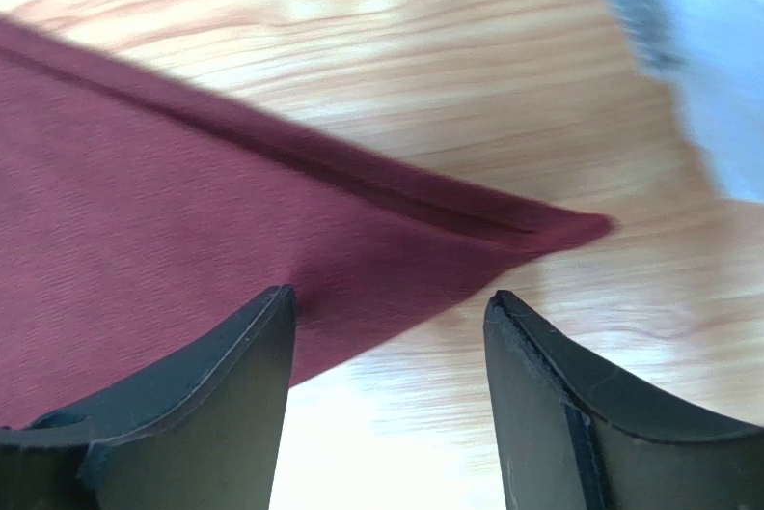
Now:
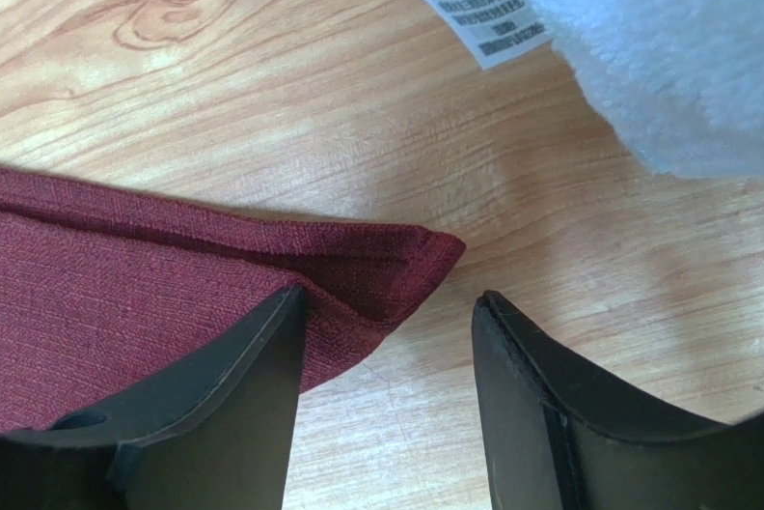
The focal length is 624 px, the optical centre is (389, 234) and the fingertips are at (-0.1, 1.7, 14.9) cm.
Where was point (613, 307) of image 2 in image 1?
[755, 294]
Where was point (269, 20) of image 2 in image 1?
out of view
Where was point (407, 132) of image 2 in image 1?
[596, 108]
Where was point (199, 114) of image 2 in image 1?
[401, 60]
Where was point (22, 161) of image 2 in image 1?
[208, 79]
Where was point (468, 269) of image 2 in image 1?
[627, 241]
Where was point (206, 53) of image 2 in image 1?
[421, 5]
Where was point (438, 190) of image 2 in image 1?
[617, 164]
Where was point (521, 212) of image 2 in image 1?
[690, 195]
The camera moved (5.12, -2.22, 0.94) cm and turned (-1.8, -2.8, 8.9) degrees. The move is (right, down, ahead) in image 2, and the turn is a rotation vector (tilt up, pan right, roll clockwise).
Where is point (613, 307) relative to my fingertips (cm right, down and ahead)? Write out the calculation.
Same point in image 1: (755, 294)
Lens distortion: small
Corrected for the turn = (755, 294) rotated by (1.8, 2.8, -8.9) degrees = (800, 214)
Parallax in x = 800 - 613 = 187 px
Pixels from centre = 800 - 389 = 411 px
Depth = (focal length * move right - pixels from centre * move ahead) / parallax = (624 * 5.12 - 411 * 0.94) / 187 = (3194.88 - 386.34) / 187 = 2808.54 / 187 = 15.0 cm
Right of the camera = (x - centre x) * depth / focal length = (613 - 389) * 15.0 / 624 = 5.4 cm
Down from the camera = (y - centre y) * depth / focal length = (307 - 234) * 15.0 / 624 = 1.8 cm
Offset = (right, down, depth) - fingertips = (5.4, 1.8, 15.0) - (-0.1, 1.7, 14.9) = (5.5, 0.1, 0.1) cm
Between the fingers? no
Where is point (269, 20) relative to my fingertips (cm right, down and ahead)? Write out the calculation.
Same point in image 1: out of view, so can't triangulate
Estimated depth ≈ 14.7 cm
Right of the camera = (x - centre x) * depth / focal length = (269 - 389) * 14.7 / 624 = -2.8 cm
Down from the camera = (y - centre y) * depth / focal length = (20 - 234) * 14.7 / 624 = -5.0 cm
Offset = (right, down, depth) - fingertips = (-2.8, -5.0, 14.7) - (-0.1, 1.7, 14.9) = (-2.7, -6.7, -0.2) cm
Between the fingers? no
